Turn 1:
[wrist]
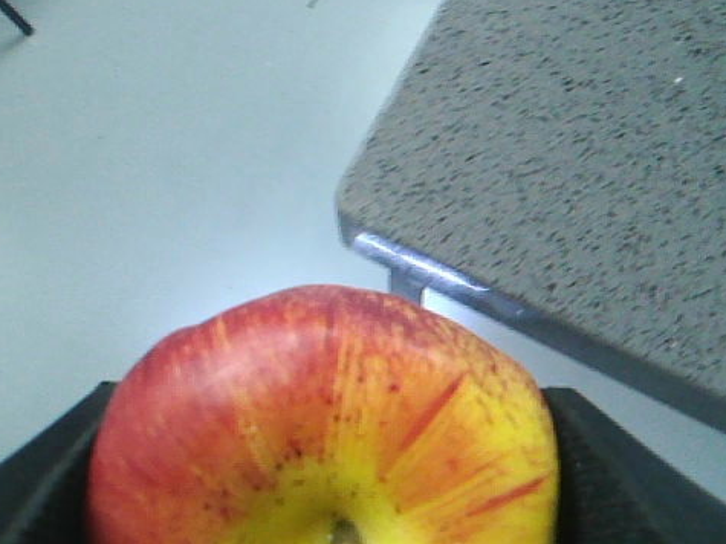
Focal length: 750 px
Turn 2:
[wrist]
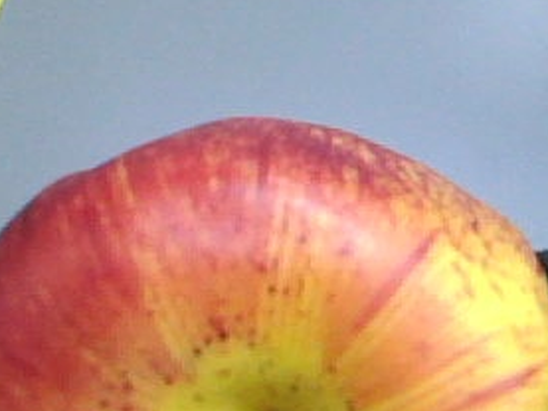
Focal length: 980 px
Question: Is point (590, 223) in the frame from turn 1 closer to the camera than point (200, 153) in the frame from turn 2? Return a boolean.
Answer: false

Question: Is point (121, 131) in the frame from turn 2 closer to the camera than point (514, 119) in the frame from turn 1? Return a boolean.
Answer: false

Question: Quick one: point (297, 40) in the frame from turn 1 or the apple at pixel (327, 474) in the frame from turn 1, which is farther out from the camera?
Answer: point (297, 40) in the frame from turn 1

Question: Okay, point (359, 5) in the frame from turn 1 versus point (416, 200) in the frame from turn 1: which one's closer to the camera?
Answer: point (416, 200) in the frame from turn 1

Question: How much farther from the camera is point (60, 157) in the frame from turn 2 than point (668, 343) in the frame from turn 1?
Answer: 99.5 centimetres

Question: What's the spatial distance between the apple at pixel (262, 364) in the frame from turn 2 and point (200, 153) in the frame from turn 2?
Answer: approximately 2.3 centimetres

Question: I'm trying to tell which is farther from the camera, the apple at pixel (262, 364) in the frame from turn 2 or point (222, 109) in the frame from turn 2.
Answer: point (222, 109) in the frame from turn 2

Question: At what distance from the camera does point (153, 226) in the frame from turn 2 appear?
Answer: approximately 10.2 centimetres

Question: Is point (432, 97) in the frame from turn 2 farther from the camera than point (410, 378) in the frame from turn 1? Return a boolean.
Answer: true

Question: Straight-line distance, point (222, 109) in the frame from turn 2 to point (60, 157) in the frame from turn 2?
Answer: approximately 21.8 centimetres

